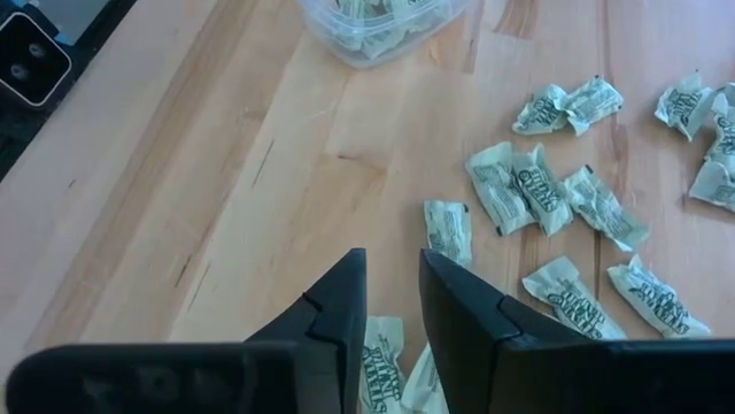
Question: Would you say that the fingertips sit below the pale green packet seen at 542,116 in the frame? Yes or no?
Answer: Yes.

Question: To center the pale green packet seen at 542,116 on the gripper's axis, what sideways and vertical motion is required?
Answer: Right by 10.9 centimetres, then up by 2.3 centimetres.

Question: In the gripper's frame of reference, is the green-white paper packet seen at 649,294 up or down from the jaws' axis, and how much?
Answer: Down by 6.1 centimetres.

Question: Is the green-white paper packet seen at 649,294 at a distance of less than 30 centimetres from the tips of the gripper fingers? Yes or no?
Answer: Yes.

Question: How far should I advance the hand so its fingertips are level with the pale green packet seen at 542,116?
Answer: 16.1 centimetres.

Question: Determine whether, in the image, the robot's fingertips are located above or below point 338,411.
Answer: Above.

